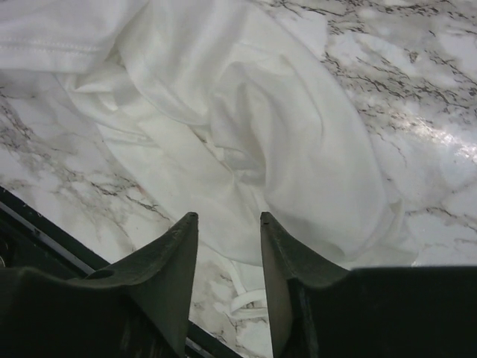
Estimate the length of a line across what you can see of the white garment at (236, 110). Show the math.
Actual size ~ 16.2 cm
Endpoints: (150, 193), (303, 46)
Size in pixels = sqrt((303 - 150)**2 + (193 - 46)**2) = 212 px
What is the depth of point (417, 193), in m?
0.197
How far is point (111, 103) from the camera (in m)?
0.230
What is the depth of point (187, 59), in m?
0.211
